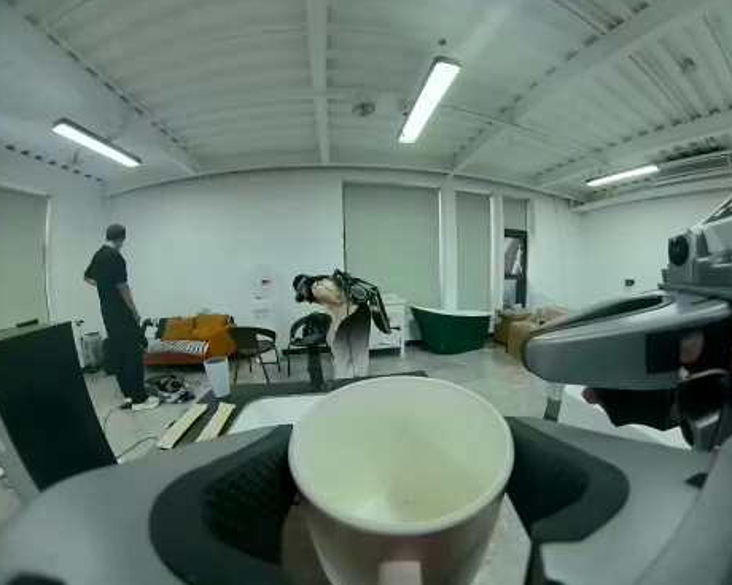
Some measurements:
Do you think the point at <562, 189> or the point at <299, 123> is closer to the camera?
=> The point at <299, 123>
At what distance from the camera does the point at <580, 299> appear? (Unit: centimetres) Say it as you would aloud.
=> Three hundred seventy-seven centimetres
Is it the case that the point at <306, 177> lies farther from the camera than the point at <446, 132>?
=> Yes
